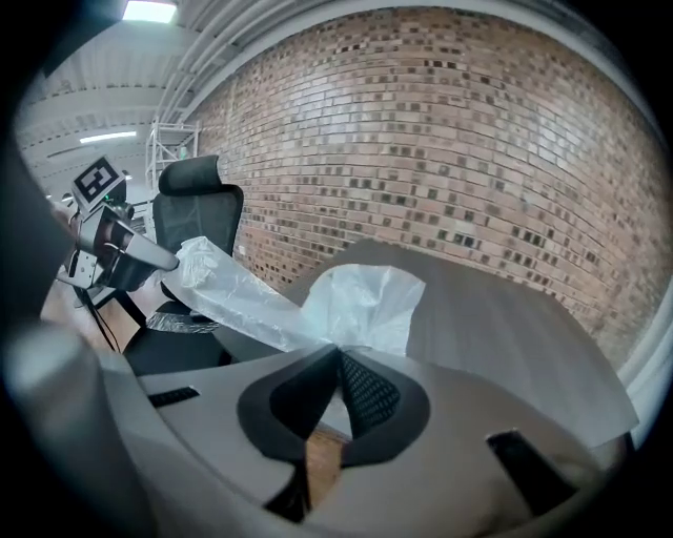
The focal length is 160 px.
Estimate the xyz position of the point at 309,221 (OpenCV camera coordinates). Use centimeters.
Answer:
(-17.8, -28.7, 100.3)

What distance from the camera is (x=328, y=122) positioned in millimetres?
726

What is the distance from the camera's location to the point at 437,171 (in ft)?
1.95

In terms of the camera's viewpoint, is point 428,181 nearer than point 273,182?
Yes

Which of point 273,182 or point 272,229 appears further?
point 272,229

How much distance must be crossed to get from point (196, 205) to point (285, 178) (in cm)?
61.4

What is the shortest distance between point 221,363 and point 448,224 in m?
1.08

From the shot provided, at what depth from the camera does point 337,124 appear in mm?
712

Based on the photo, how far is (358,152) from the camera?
0.73m

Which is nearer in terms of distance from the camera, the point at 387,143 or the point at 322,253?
the point at 387,143

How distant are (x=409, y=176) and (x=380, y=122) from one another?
0.32 meters

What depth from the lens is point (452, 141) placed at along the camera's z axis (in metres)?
0.51

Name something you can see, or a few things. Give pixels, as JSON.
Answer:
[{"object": "desk", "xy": [505, 315]}, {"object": "sheet", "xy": [357, 299]}]

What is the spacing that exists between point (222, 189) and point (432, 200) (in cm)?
95.1

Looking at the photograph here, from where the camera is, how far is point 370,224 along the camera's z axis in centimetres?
83.3

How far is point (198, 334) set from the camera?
0.47 meters

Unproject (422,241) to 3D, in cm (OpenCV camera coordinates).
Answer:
(43.0, -12.1, 73.6)

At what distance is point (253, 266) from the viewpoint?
1.47m
